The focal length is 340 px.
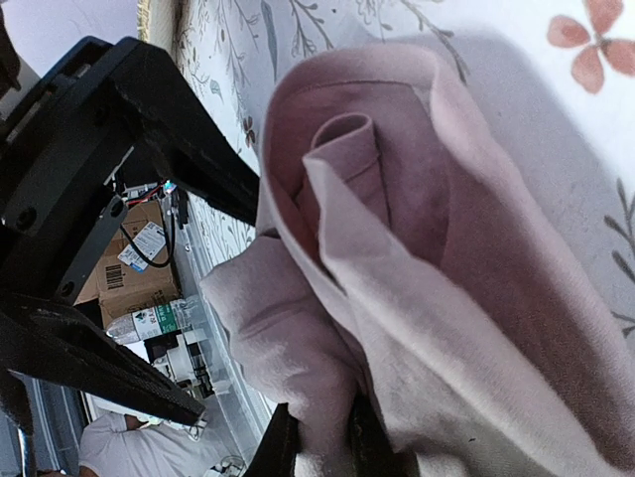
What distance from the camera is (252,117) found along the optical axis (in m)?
0.135

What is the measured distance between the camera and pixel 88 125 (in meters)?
0.085

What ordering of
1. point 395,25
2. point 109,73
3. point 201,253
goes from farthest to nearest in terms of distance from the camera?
point 201,253 → point 109,73 → point 395,25

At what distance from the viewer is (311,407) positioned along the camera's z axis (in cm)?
7.4

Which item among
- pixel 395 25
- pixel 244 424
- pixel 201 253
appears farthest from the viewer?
pixel 244 424

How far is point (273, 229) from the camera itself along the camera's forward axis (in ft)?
0.300

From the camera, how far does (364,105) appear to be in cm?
6.7

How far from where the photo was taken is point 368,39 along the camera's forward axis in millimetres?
66

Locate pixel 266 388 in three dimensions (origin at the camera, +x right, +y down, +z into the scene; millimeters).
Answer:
(-14, 40, 82)

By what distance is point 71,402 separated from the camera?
254.1cm

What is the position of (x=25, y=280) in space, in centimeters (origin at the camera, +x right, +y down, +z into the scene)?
(-10.5, 1.6, 8.9)

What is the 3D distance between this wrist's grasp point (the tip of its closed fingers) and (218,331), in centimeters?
25.4

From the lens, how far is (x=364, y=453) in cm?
6.1

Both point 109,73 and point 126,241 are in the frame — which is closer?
point 109,73

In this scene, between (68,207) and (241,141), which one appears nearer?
(68,207)

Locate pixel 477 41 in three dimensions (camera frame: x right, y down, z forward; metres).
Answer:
(0.026, -0.032, 0.045)

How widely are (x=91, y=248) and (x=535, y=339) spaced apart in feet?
0.484

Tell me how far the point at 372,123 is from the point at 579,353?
56 mm

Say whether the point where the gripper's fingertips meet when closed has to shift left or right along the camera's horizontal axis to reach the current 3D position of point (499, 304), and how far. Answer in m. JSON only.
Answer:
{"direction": "right", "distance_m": 0.029}

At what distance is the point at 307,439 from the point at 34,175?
10.2 centimetres

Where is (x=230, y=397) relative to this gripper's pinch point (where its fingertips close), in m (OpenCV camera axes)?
(-0.122, 0.168, 0.322)

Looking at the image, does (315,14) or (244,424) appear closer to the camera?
(315,14)

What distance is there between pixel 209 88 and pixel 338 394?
187 mm

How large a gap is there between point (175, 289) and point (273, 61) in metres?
0.708

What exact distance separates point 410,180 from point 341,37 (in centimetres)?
4.2

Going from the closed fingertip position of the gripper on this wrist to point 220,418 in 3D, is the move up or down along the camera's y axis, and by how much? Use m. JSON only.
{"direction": "down", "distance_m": 0.553}

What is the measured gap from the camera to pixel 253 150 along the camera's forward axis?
0.465 feet
